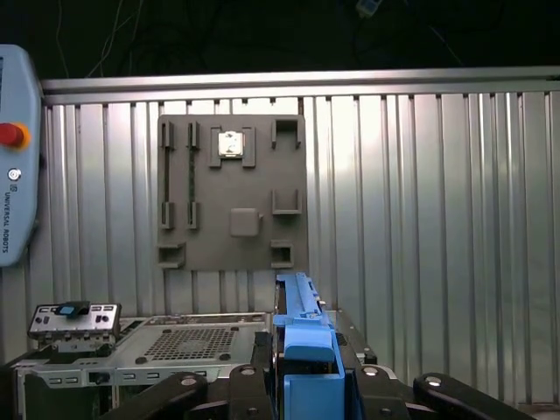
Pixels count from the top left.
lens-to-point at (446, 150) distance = 49.7 centimeters
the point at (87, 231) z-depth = 49.2 centimeters
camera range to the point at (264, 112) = 49.4 centimeters
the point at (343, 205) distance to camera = 49.5 centimeters
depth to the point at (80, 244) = 49.2 centimeters
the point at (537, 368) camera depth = 49.8 centimeters
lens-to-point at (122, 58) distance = 131.9 centimeters
